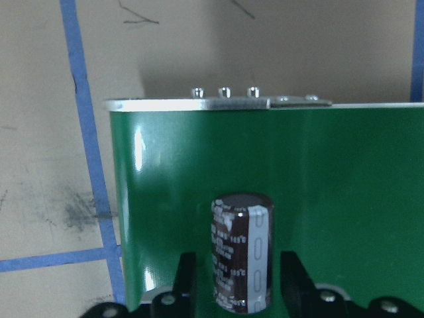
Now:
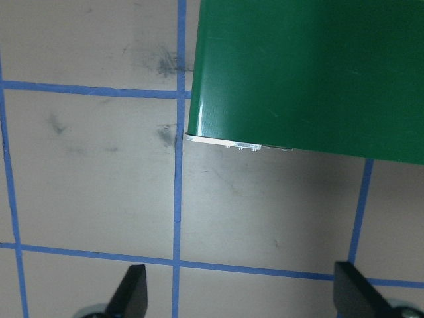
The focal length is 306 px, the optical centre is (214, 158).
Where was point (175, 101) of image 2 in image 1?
[104, 262]
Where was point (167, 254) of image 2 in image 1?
out of view
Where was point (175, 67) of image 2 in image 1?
[94, 215]
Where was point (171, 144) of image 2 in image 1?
out of view
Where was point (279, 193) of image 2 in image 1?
out of view
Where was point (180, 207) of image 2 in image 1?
out of view
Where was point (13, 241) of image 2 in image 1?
out of view
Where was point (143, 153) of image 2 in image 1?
out of view
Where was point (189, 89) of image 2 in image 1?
[124, 242]
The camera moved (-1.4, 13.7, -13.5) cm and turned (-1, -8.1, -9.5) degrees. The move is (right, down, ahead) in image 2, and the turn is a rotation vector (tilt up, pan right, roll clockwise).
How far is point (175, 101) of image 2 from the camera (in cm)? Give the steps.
In image 1: (104, 262)
Lens distortion: small
Without the rotation = (104, 262) rotated by (1, 8.1, 9.5) degrees = (137, 237)
Shift in y = 237 − 101 = 136 px
Pixels from centre = 237 − 158 = 79 px
Depth = (focal length × move down − pixels from centre × move ahead) / shift = (306 × 13.7 − 79 × (-13.5)) / 136 = (4192.2 − (-1066.5)) / 136 = 5258.7 / 136 = 38.7 cm
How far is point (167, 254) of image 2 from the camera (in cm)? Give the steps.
In image 1: out of view, so can't triangulate
Estimated depth ≈ 43.9 cm
